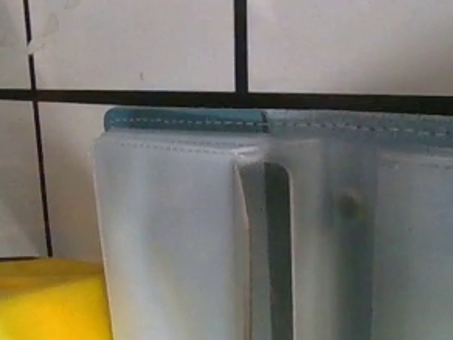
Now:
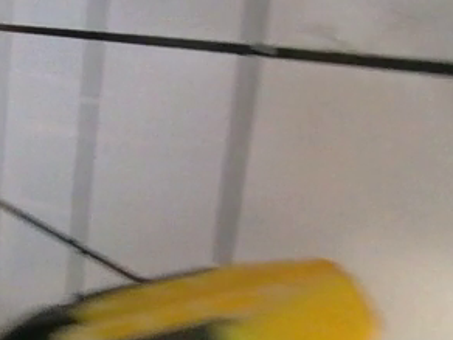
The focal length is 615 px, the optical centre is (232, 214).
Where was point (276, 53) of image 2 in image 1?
out of view
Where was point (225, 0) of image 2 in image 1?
out of view
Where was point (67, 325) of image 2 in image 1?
moved
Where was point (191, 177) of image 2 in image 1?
out of view
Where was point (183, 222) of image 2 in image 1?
out of view
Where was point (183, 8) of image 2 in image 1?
out of view
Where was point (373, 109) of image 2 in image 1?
out of view
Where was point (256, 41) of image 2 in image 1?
out of view
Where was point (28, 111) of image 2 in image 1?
out of view
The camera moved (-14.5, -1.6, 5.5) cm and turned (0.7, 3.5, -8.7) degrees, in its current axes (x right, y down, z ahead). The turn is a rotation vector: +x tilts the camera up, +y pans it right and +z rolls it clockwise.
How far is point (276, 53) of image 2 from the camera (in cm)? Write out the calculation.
Match in image 1: out of view, so can't triangulate
Depth ≈ 20.1 cm
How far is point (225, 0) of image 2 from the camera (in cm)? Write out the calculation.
Match in image 1: out of view, so can't triangulate
Depth ≈ 21.7 cm
